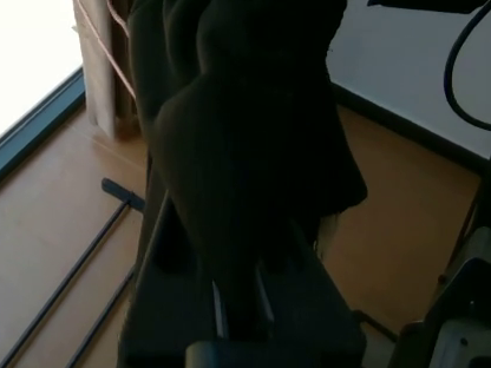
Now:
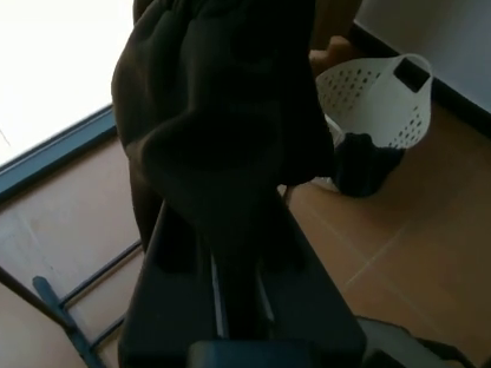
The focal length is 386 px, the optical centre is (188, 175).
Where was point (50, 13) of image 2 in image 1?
out of view
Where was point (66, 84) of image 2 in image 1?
out of view
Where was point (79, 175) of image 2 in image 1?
out of view
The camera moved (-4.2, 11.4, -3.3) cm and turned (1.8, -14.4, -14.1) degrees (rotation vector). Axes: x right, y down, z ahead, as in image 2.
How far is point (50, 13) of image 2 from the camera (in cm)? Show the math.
In image 1: out of view, so can't triangulate
Depth ≈ 109.6 cm
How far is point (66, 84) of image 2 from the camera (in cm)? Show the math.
In image 1: out of view, so can't triangulate
Depth ≈ 132.7 cm
